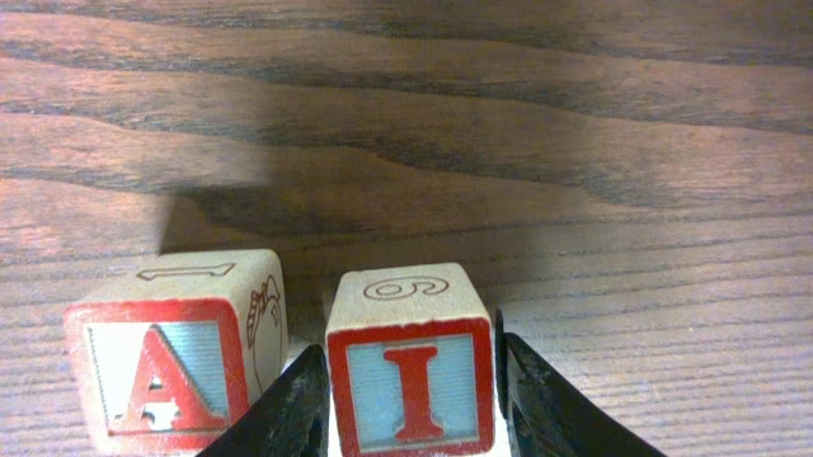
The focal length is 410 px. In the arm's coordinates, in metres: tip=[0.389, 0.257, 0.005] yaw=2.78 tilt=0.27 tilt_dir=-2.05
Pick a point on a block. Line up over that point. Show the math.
Block: at (408, 337)
Where the gripper would land: (401, 377)
Error right in the image: about 0.001 m
Error up in the image: about 0.018 m
Image right, in the arm's axes = (cos(yaw), sin(yaw)) = (cos(2.78), sin(2.78)) = (-0.935, 0.354)
Image up, in the arm's axes = (-sin(yaw), cos(yaw)) = (-0.354, -0.935)
Move = error right * image right + error up * image up = 0.001 * (-0.935, 0.354) + 0.018 * (-0.354, -0.935) = (-0.007, -0.016) m
Target = tip + move = (0.389, 0.257) + (-0.007, -0.016) = (0.382, 0.241) m
Length of the move = sqrt((-0.007)^2 + (-0.016)^2) = 0.017 m
Lined up before the move (within 0.02 m)? 0.017 < 0.02, so yes
